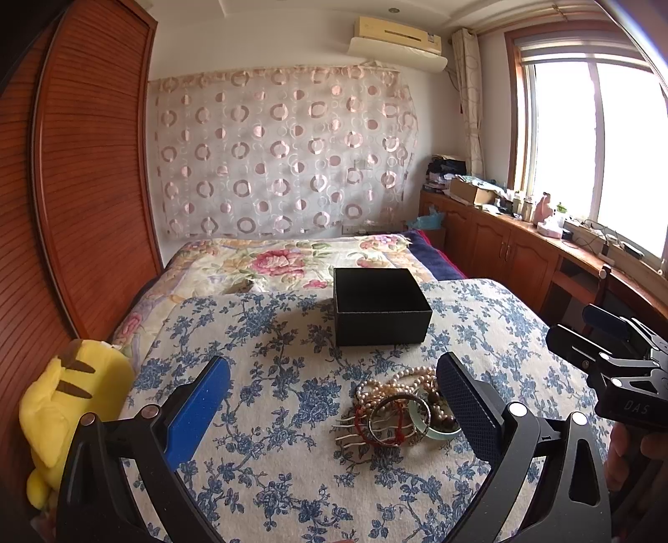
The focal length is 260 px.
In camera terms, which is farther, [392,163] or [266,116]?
[392,163]

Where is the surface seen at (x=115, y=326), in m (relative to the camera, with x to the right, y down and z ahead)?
(-0.833, 0.162, 0.710)

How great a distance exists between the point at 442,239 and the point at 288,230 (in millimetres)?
1291

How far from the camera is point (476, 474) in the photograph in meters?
0.17

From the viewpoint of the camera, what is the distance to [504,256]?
53.00 inches

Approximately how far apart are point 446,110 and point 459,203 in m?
1.04

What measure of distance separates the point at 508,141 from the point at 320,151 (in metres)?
1.56

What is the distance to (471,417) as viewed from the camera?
0.233 ft

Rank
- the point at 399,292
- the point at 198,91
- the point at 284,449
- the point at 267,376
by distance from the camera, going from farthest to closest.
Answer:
the point at 198,91, the point at 399,292, the point at 267,376, the point at 284,449

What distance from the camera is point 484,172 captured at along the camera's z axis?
1805 mm

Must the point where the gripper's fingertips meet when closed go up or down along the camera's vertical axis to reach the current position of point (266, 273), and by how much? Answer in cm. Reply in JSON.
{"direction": "up", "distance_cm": 8.3}

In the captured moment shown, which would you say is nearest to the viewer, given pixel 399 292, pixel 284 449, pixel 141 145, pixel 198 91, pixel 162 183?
pixel 284 449

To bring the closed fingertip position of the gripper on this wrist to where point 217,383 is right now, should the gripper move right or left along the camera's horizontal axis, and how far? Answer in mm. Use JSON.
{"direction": "left", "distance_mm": 49}

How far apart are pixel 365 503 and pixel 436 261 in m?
1.27

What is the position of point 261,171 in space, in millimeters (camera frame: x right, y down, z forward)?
(-580, -906, 1875)

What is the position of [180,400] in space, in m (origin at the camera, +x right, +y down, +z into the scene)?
(-0.052, 0.040, 0.070)

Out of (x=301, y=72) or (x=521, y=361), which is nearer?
(x=521, y=361)

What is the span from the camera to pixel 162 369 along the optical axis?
0.913 ft

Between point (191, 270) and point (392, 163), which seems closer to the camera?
point (191, 270)

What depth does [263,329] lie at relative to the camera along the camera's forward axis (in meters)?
0.37

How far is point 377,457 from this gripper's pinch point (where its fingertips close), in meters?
0.15

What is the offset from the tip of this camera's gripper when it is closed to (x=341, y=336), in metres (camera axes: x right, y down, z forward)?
(0.011, 0.033, 0.199)

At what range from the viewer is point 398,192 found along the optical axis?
2149mm

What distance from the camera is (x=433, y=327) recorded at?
0.37m

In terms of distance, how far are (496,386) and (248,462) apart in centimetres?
29.9

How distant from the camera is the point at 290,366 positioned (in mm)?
306

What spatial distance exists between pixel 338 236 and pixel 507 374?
2078mm
